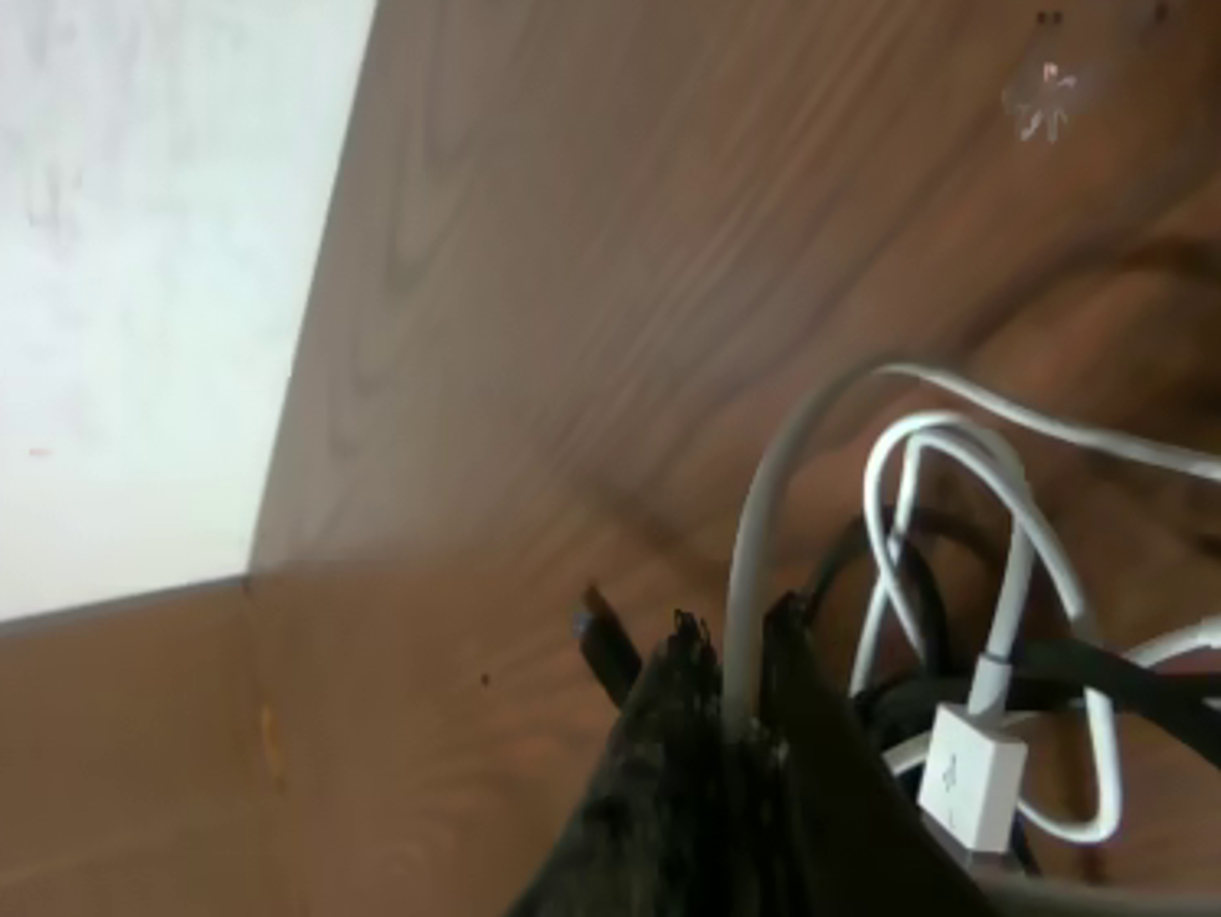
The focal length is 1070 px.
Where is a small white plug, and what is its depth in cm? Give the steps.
Position in the image: (977, 758)
Edges: (958, 840), (982, 728)
Size in the image = √((982 − 958)² + (840 − 728)²) = 115 px
Actual size ≈ 2.0 cm
Depth = focal length × actual size ÷ size in the image = 1070 × 2.0 ÷ 115 = 18.6 cm
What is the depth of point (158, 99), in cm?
50.9
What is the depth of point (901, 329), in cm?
21.6
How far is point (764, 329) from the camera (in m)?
0.258
